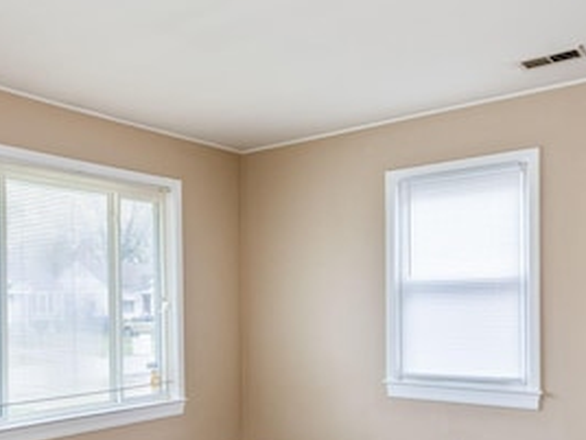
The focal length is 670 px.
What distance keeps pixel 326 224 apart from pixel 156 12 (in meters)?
2.56

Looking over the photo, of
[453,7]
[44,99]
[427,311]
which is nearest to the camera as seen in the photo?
[453,7]

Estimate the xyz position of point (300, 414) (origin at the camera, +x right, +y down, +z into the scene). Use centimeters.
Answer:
(5, 151, 518)

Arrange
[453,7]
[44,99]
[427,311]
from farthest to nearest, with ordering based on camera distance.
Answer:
[427,311] > [44,99] > [453,7]

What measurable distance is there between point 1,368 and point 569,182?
349 centimetres

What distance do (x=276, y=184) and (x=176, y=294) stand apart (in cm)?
123

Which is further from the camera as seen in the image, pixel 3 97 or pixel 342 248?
pixel 342 248

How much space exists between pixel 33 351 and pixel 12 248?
0.64 m

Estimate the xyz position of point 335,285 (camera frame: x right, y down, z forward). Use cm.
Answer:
(29, 50, 513)

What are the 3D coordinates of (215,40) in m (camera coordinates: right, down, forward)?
(-0.39, -0.86, 3.34)

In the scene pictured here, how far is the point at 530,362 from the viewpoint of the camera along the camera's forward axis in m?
4.38

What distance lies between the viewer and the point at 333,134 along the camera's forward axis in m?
5.25

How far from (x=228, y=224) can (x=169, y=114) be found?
1261 mm

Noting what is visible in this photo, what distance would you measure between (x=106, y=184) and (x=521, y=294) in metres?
2.70

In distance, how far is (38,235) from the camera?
3.90 meters

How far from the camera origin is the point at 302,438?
515 centimetres

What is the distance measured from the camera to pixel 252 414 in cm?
542

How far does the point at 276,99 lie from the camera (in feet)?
14.3

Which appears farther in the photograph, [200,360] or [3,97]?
[200,360]

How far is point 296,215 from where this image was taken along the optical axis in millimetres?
5360

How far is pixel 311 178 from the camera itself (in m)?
5.31

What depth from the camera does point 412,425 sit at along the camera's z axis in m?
4.74

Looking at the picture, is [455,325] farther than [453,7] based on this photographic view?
Yes
